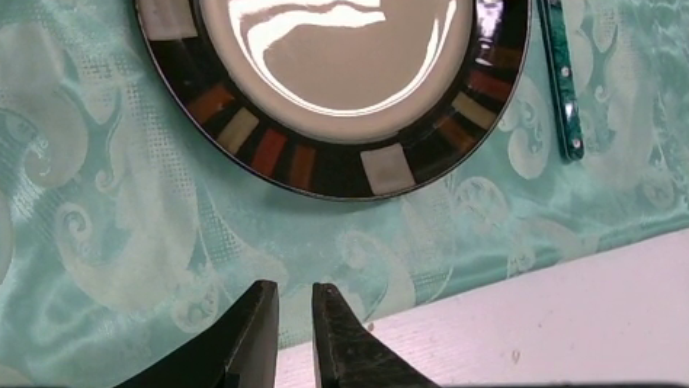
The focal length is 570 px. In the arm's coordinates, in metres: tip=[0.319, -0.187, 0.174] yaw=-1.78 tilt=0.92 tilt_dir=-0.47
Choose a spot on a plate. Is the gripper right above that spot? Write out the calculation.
Plate: at (333, 19)
Where the gripper would land: (207, 257)
Error right in the image ≈ 0.067 m
Error up in the image ≈ 0.127 m
Image right, in the arm's axes = (cos(yaw), sin(yaw)) = (cos(-1.78), sin(-1.78)) = (-0.208, -0.978)
Image up, in the arm's axes = (-sin(yaw), cos(yaw)) = (0.978, -0.208)
Move = error right · image right + error up · image up = 0.067 · (-0.208, -0.978) + 0.127 · (0.978, -0.208) = (0.110, -0.092) m
Target = tip + move = (0.319, -0.187) + (0.110, -0.092) = (0.429, -0.279) m
Length of the move = √(0.110² + (-0.092)²) = 0.143 m
Lined up (within 0.02 m)? 0.143 ≥ 0.02, so no
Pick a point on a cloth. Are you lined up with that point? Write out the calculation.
Cloth: at (50, 230)
Where the gripper would land: (207, 257)
Error right in the image ≈ -0.075 m
Error up in the image ≈ 0.015 m
Image right, in the arm's axes = (cos(yaw), sin(yaw)) = (cos(-1.78), sin(-1.78)) = (-0.208, -0.978)
Image up, in the arm's axes = (-sin(yaw), cos(yaw)) = (0.978, -0.208)
Move = error right · image right + error up · image up = -0.075 · (-0.208, -0.978) + 0.015 · (0.978, -0.208) = (0.030, 0.070) m
Target = tip + move = (0.319, -0.187) + (0.030, 0.070) = (0.349, -0.117) m
Length of the move = √(0.030² + 0.070²) = 0.076 m
Lined up (within 0.02 m)? 0.076 ≥ 0.02, so no
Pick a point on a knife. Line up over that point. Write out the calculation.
Knife: at (566, 83)
Where the gripper would land: (207, 257)
Error right in the image ≈ 0.228 m
Error up in the image ≈ 0.106 m
Image right, in the arm's axes = (cos(yaw), sin(yaw)) = (cos(-1.78), sin(-1.78)) = (-0.208, -0.978)
Image up, in the arm's axes = (-sin(yaw), cos(yaw)) = (0.978, -0.208)
Move = error right · image right + error up · image up = 0.228 · (-0.208, -0.978) + 0.106 · (0.978, -0.208) = (0.056, -0.245) m
Target = tip + move = (0.319, -0.187) + (0.056, -0.245) = (0.375, -0.432) m
Length of the move = √(0.056² + (-0.245)²) = 0.251 m
Lined up to begin with (within 0.02 m)? 0.251 ≥ 0.02, so no
